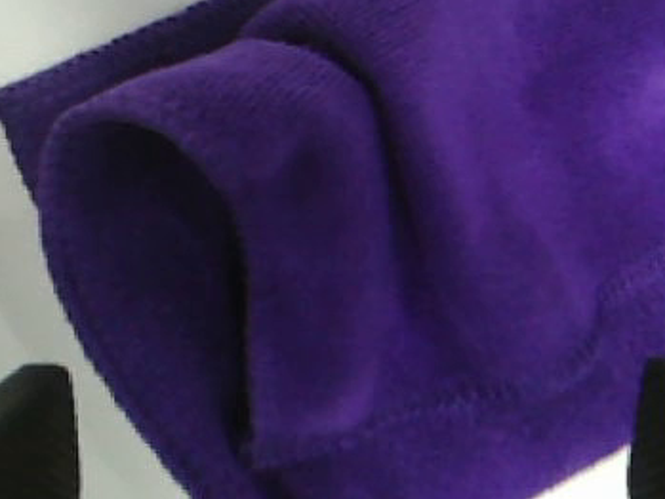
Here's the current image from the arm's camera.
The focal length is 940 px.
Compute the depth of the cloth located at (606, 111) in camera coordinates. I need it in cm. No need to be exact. The depth is 19 centimetres.
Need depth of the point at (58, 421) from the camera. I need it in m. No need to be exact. About 0.11 metres from the camera.
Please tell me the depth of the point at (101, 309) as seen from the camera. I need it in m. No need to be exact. 0.17 metres or so.
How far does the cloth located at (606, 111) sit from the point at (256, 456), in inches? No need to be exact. About 4 inches.
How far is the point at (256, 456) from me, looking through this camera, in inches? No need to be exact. Maybe 7 inches.
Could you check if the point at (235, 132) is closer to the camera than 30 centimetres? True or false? true
